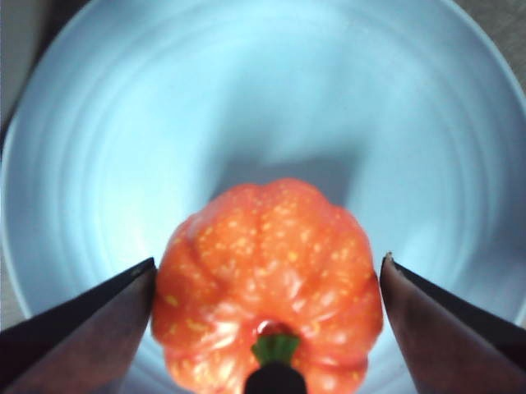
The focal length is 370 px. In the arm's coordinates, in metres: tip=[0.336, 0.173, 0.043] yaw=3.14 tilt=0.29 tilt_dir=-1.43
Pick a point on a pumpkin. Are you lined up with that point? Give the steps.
Pumpkin: pixel (267, 278)
Going straight down, the gripper lands at: (269, 267)
Offset right in the picture ≈ 0.000 m
Offset up in the picture ≈ 0.004 m
Picture right, in the arm's axes = (cos(yaw), sin(yaw)) = (cos(3.14), sin(3.14)) = (-1.000, 0.002)
Picture up, in the arm's axes = (-sin(yaw), cos(yaw)) = (-0.002, -1.000)
Move = offset right × picture right + offset up × picture up = 0.000 × (-1.000, 0.002) + 0.004 × (-0.002, -1.000) = (0.000, -0.004) m
New position = tip + move = (0.336, 0.173) + (0.000, -0.004) = (0.336, 0.169) m
Distance to move = √(0.000² + (-0.004)²) = 0.004 m
Lined up (within 0.02 m)? 0.004 < 0.02, so yes
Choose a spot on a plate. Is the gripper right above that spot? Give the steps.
Plate: pixel (123, 123)
Going straight down, the gripper lands at: (269, 267)
Offset right in the picture ≈ -0.062 m
Offset up in the picture ≈ 0.053 m
Picture right, in the arm's axes = (cos(yaw), sin(yaw)) = (cos(3.14), sin(3.14)) = (-1.000, 0.002)
Picture up, in the arm's axes = (-sin(yaw), cos(yaw)) = (-0.002, -1.000)
Move = offset right × picture right + offset up × picture up = -0.062 × (-1.000, 0.002) + 0.053 × (-0.002, -1.000) = (0.062, -0.053) m
New position = tip + move = (0.336, 0.173) + (0.062, -0.053) = (0.398, 0.120) m
Distance to move = √(0.062² + (-0.053)²) = 0.082 m
Lined up (within 0.02 m)? 0.082 ≥ 0.02, so no
